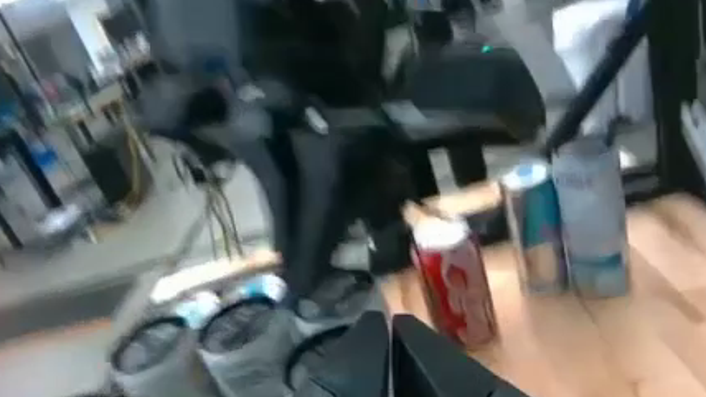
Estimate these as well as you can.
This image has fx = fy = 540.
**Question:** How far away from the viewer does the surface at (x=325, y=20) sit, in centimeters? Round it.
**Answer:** about 21 centimeters

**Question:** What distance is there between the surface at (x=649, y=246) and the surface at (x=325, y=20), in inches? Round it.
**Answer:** about 20 inches

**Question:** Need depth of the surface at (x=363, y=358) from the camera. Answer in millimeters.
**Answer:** about 80 millimeters

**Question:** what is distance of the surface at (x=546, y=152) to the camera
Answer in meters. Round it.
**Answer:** about 0.63 meters

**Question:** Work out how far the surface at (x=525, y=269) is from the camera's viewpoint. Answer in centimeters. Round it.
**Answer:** about 57 centimeters

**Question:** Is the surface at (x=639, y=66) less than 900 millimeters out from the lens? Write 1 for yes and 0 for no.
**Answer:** 1

